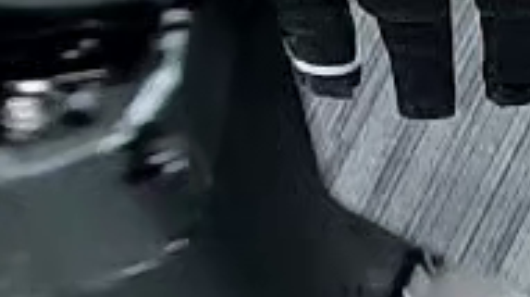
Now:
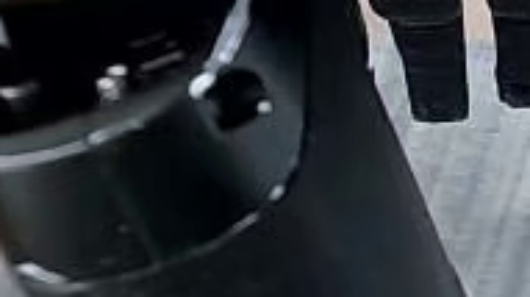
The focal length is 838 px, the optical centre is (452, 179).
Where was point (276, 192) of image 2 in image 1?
on the gripper
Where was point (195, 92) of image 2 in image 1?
moved
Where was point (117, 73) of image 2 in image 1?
moved
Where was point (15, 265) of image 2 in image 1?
on the gripper
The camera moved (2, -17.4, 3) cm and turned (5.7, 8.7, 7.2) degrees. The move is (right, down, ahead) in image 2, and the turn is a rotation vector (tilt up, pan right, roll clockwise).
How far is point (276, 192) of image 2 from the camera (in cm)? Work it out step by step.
Same point in image 1: it moves with the camera, so can't triangulate
Estimated depth ~ 7.1 cm
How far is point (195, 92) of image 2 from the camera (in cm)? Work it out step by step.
Same point in image 1: it moved, so can't triangulate
Estimated depth ~ 6.5 cm
